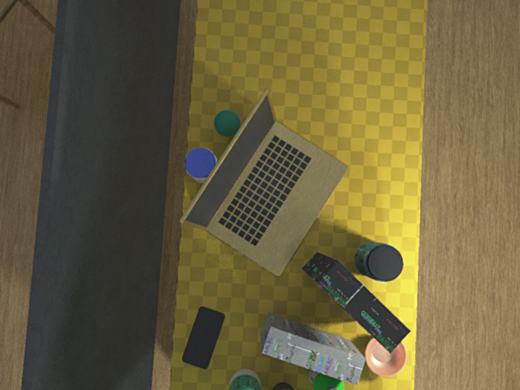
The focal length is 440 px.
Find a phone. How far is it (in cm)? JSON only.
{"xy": [203, 337], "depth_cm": 108.0}
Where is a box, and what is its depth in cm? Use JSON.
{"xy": [357, 301], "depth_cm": 82.7}
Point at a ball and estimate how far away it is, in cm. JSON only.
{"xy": [227, 123], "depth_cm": 106.0}
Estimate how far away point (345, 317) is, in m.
1.097
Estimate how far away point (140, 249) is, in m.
1.637
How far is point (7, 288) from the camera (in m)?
1.998
